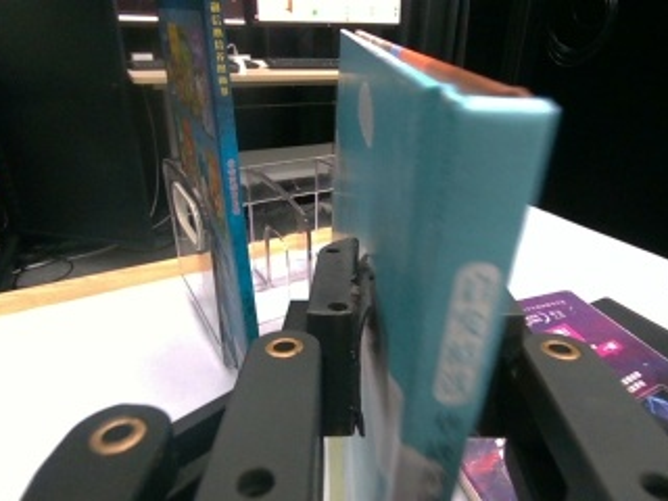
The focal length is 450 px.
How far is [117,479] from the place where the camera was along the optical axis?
5.2cm

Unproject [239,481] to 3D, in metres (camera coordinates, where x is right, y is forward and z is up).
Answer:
(-0.010, 0.050, -0.025)

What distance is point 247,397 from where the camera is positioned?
63mm

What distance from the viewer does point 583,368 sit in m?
0.069

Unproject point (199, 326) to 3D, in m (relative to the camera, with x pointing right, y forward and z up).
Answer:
(-0.143, 0.490, -0.082)

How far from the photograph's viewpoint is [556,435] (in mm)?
59

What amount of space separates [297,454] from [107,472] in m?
0.022

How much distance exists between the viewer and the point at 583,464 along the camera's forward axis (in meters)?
0.052

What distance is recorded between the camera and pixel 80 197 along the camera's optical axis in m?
1.634

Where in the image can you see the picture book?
(431, 251)

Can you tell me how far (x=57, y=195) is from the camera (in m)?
1.628

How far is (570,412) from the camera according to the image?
2.32 inches

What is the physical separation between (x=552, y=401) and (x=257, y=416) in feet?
0.132
